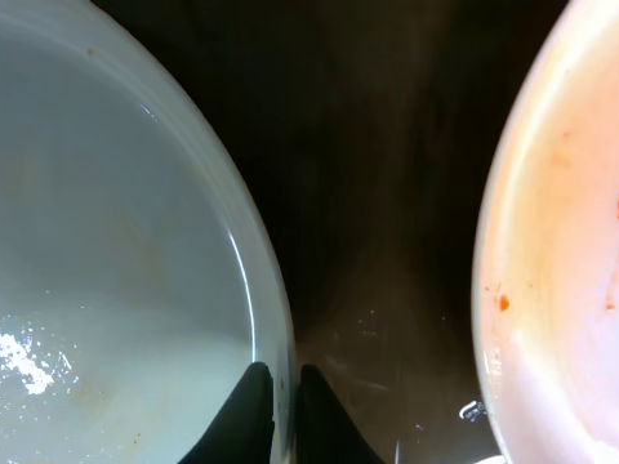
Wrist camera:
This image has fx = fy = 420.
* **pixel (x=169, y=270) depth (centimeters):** 10.7
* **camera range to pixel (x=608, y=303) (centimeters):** 9.5
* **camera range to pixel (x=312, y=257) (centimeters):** 10.6
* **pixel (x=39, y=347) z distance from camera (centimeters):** 11.4
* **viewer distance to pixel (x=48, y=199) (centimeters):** 10.5
